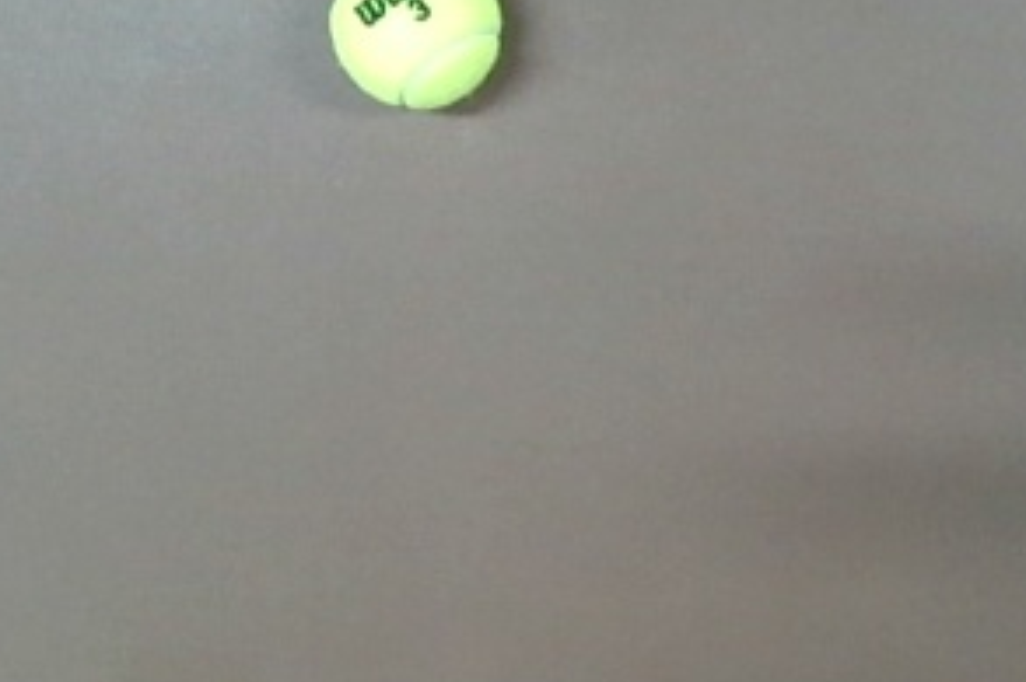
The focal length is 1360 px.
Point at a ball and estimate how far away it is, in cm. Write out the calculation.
Position in the image: (418, 12)
Edges: (330, 22), (502, 22)
Apparent span = 502 − 330 = 172 px
True span ≈ 6.8 cm
Distance = focal length × true span / apparent span = 1360 × 6.8 / 172 = 53.8 cm
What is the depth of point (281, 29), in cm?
58.6
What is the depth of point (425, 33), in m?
0.53
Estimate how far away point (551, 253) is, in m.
0.60
